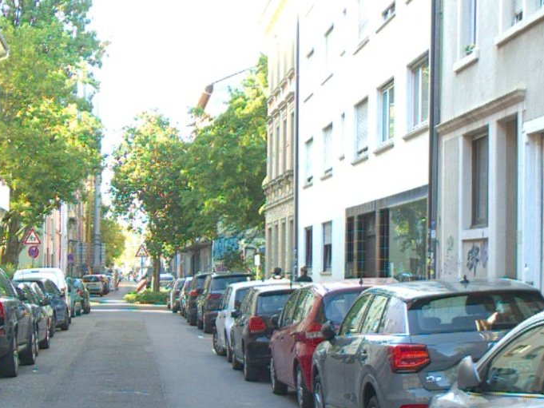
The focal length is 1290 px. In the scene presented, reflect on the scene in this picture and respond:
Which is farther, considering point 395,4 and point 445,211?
point 395,4

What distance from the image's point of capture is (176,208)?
7359 centimetres

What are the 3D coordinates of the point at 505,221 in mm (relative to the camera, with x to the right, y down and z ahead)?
(3656, 276, 20720)

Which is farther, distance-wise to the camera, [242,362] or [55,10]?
[55,10]

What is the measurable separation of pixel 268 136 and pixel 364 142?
1013 inches

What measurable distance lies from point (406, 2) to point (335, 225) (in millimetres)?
10148

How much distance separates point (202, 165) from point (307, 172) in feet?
63.8

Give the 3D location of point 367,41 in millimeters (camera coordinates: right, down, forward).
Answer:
(2298, -3780, 32265)

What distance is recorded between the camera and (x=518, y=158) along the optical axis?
68.1 ft

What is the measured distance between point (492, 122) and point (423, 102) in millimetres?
5788

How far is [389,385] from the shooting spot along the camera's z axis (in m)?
10.2

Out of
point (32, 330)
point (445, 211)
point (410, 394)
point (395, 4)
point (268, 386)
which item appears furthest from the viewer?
point (395, 4)

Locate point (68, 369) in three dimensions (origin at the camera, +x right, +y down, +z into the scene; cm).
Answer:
(-335, 260, 2097)

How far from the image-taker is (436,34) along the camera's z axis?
24944mm

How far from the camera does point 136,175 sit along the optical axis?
73.3 meters

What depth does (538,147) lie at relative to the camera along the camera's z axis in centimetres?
1916

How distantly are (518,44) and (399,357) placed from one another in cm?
1057

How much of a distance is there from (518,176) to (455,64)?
3559 mm

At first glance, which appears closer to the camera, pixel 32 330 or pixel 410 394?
pixel 410 394

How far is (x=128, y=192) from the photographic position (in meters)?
73.2

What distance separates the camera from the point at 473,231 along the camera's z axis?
872 inches

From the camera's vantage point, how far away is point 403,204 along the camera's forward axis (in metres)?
27.8

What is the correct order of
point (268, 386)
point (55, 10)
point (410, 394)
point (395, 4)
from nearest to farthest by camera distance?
1. point (410, 394)
2. point (268, 386)
3. point (395, 4)
4. point (55, 10)
